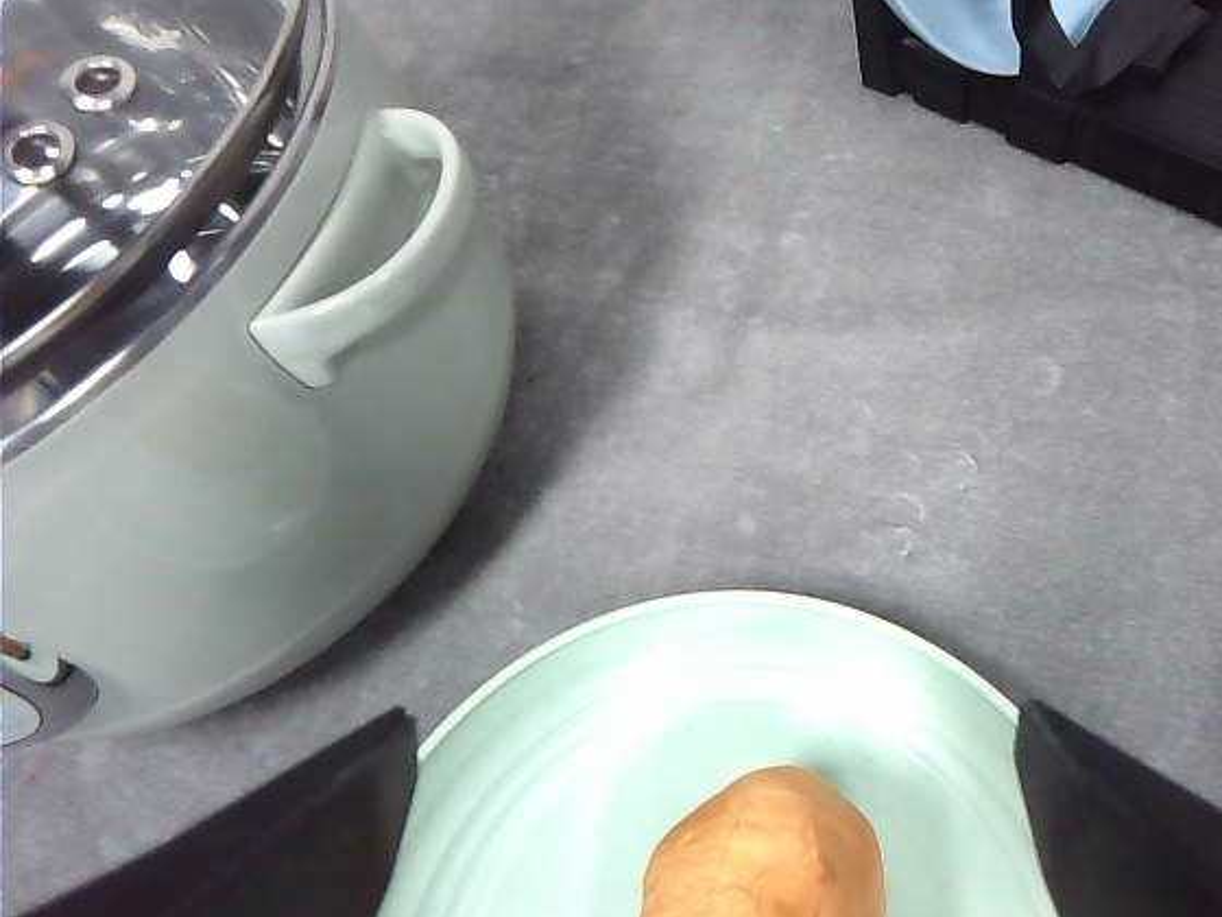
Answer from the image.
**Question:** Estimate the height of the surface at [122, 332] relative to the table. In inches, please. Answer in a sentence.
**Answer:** It's 5.4 inches up.

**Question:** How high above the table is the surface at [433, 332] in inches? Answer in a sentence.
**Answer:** Its height is 3.1 inches.

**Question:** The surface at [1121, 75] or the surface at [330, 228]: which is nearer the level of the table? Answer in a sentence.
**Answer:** The surface at [1121, 75] is lower.

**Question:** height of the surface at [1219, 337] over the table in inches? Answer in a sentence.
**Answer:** Its height is 0.0 inches.

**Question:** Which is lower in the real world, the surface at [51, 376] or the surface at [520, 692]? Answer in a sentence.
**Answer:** The surface at [520, 692] is lower.

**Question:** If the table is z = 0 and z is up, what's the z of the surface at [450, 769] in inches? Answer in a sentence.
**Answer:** It's 0.9 inches up.

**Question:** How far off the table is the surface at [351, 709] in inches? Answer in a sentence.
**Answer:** It's 0.0 inches up.

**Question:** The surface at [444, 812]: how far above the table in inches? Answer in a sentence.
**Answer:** Its height is 0.7 inches.

